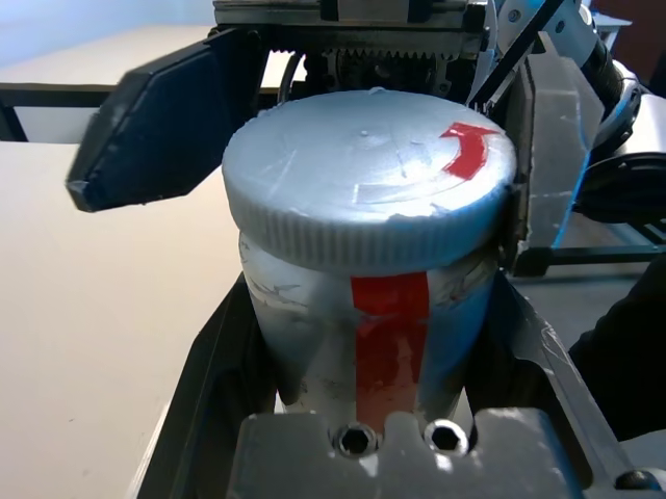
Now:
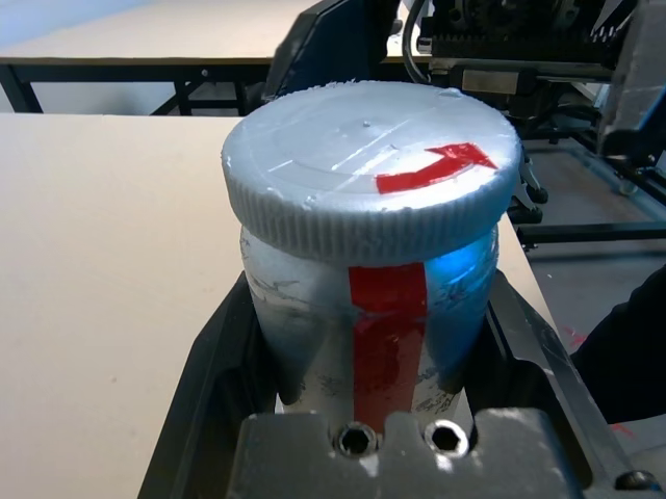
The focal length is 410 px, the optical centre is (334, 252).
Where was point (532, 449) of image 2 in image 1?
on the gripper
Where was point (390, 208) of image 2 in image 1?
moved
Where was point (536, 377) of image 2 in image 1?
on the gripper
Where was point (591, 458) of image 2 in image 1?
on the gripper
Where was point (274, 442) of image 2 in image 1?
on the gripper
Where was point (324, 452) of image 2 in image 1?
on the gripper
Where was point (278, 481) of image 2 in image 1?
on the gripper
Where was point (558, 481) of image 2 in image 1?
on the gripper
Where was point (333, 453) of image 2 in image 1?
on the gripper
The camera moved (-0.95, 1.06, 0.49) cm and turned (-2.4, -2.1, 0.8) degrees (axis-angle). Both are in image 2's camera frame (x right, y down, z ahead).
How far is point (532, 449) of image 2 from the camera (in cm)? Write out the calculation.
In image 1: it moves with the camera, so can't triangulate
Depth ≈ 6.5 cm
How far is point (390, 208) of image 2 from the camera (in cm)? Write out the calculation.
In image 1: it moved, so can't triangulate
Depth ≈ 6.4 cm
